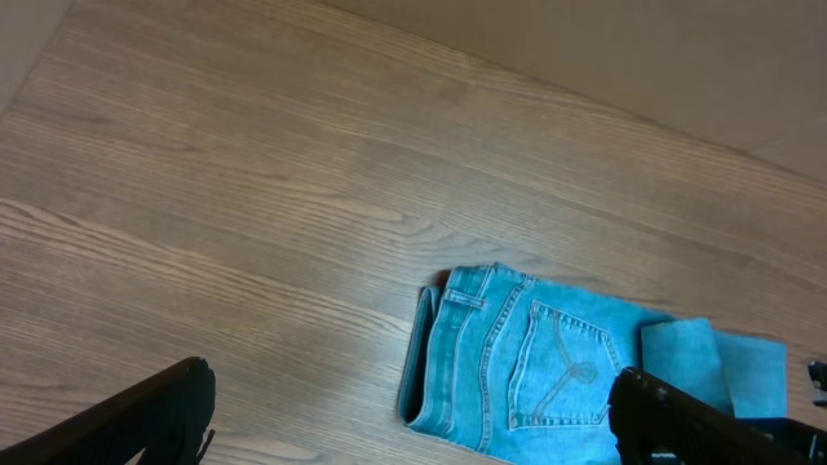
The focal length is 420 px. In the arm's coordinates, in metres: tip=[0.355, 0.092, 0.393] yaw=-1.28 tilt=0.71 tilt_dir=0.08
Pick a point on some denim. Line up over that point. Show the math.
Denim: pixel (526, 341)
Going straight down, the gripper lands at: (351, 344)
Offset right in the picture ≈ 0.202 m
Offset up in the picture ≈ 0.004 m
Picture right, in the arm's axes = (cos(yaw), sin(yaw)) = (cos(-1.28), sin(-1.28)) = (0.287, -0.958)
Picture up, in the arm's axes = (-sin(yaw), cos(yaw)) = (0.958, 0.287)
Move = offset right * picture right + offset up * picture up = 0.202 * (0.287, -0.958) + 0.004 * (0.958, 0.287) = (0.062, -0.192) m
Target = tip + move = (0.355, 0.092) + (0.062, -0.192) = (0.417, -0.100) m
Distance to move = sqrt(0.062^2 + (-0.192)^2) = 0.202 m
Lined up before moving (within 0.02 m)? 0.202 >= 0.02, so no
